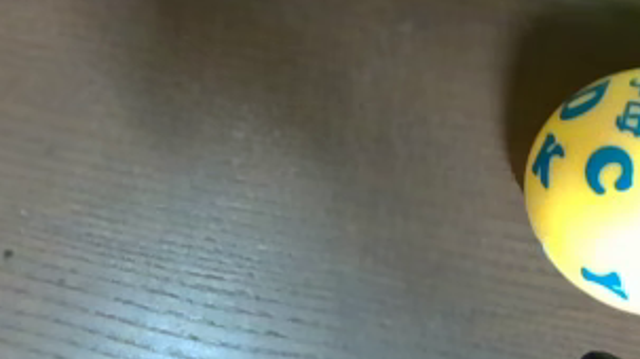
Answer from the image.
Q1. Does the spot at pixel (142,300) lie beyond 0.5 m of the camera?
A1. No

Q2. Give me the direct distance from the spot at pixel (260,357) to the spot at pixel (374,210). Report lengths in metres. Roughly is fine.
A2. 0.06

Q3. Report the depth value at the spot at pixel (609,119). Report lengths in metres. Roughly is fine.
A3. 0.18

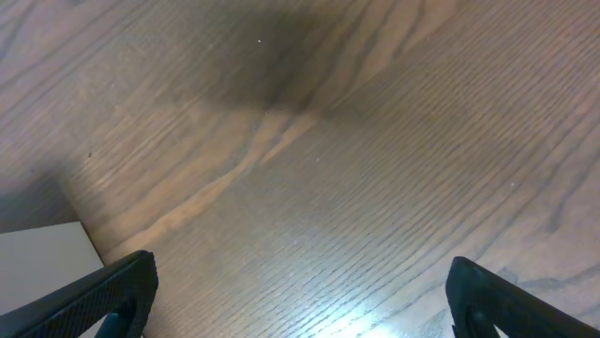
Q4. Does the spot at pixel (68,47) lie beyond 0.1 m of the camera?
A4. Yes

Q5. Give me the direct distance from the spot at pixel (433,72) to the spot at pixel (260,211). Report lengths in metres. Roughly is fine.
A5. 0.19

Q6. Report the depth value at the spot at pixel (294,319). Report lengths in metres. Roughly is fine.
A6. 0.25

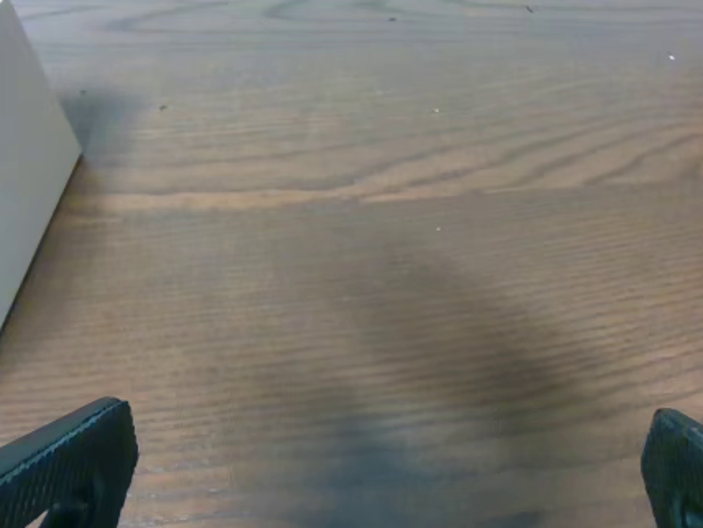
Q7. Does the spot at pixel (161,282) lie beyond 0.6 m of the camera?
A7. No

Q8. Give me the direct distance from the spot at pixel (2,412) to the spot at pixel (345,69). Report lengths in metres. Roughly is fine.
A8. 0.32

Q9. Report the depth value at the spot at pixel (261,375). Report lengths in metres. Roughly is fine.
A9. 0.25

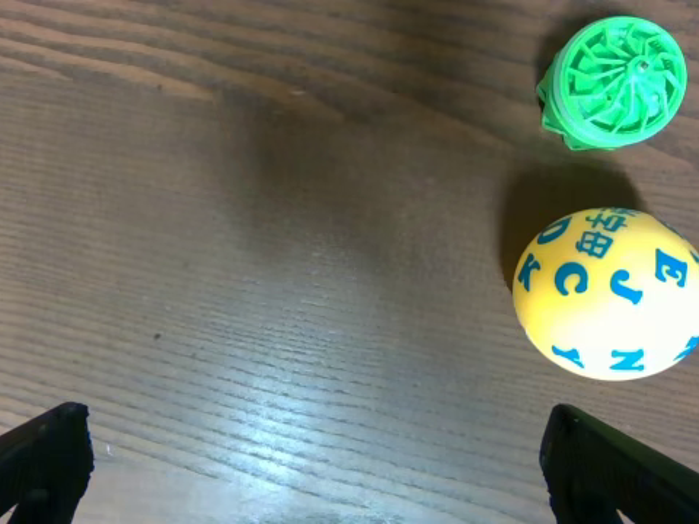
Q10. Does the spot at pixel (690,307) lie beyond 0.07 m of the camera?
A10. Yes

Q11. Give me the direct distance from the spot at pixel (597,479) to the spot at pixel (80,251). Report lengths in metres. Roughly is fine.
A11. 0.23

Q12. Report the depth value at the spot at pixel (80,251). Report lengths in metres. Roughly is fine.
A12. 0.22

